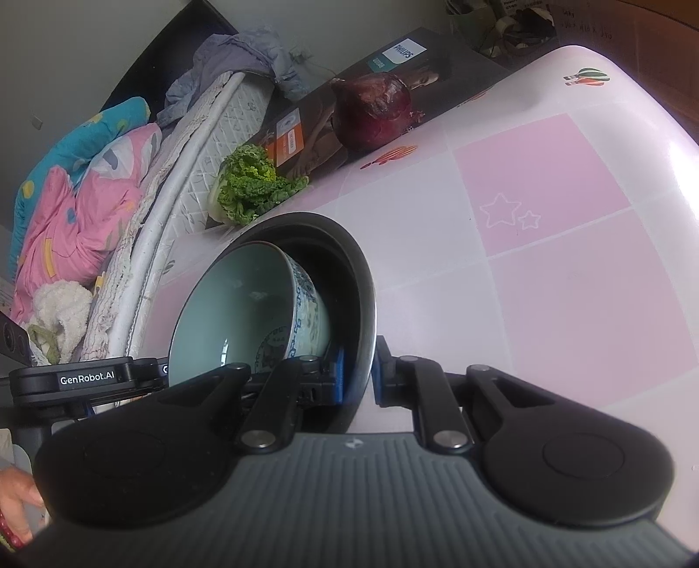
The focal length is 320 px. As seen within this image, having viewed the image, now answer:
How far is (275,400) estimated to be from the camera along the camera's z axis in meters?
0.071

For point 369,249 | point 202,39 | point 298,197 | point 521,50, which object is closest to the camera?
point 369,249

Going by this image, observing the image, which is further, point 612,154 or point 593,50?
point 593,50

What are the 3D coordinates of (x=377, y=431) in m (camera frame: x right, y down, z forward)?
(0.014, 0.092, 0.166)

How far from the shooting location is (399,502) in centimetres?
4.1

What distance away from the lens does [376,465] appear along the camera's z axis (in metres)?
0.050

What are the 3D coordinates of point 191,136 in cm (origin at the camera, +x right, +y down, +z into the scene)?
(-44.6, -35.9, 77.3)

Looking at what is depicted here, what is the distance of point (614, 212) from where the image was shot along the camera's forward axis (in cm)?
14.5

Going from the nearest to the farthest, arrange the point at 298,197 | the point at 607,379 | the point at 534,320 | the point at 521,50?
the point at 607,379 < the point at 534,320 < the point at 298,197 < the point at 521,50

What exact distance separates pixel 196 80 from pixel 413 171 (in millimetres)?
1280

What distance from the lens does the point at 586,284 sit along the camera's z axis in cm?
14.0

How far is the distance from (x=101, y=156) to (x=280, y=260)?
99.9cm

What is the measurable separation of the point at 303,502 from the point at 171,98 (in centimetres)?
156.2

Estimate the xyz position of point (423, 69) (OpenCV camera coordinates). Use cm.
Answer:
(10.8, -30.3, 42.9)

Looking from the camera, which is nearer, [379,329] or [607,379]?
[607,379]

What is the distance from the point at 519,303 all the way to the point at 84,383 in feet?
0.759

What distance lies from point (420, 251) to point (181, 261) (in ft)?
1.319

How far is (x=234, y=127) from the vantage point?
0.982 metres

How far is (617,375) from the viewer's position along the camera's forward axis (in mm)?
110

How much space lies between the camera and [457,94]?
1.163ft

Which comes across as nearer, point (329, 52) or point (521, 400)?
point (521, 400)

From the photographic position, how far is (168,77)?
1.301 meters

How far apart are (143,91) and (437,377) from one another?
6.488 ft
